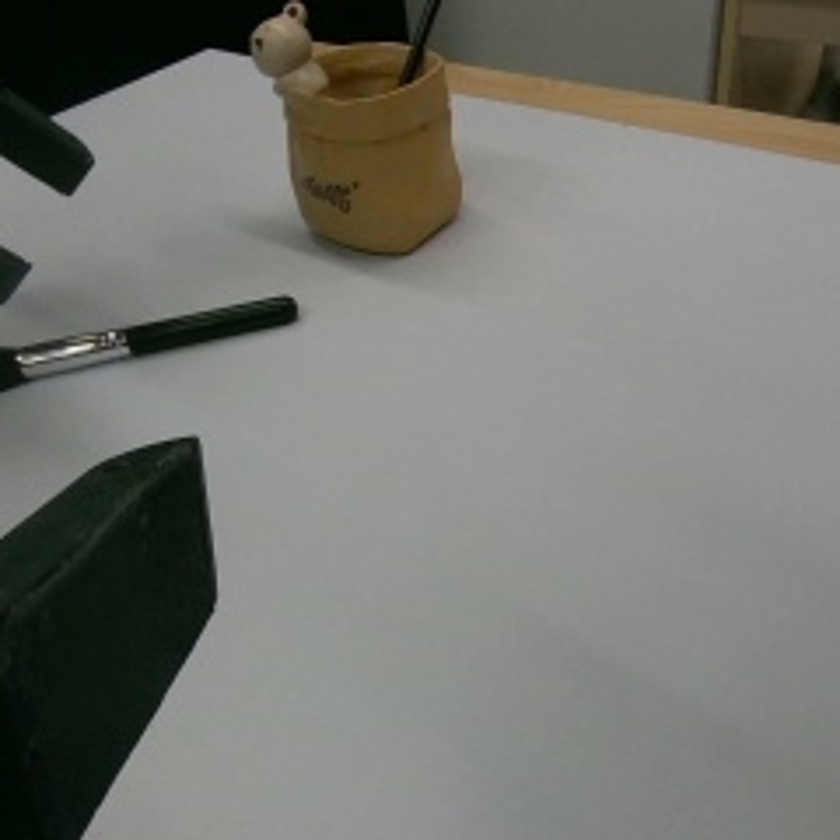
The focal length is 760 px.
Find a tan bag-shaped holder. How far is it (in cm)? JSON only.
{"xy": [372, 162], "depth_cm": 33.7}
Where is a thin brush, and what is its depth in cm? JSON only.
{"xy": [414, 61], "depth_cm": 35.0}
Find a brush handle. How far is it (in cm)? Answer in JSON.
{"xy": [211, 323], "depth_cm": 33.0}
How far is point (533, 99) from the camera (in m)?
0.55
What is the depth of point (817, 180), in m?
0.38
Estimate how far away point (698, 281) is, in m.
0.33
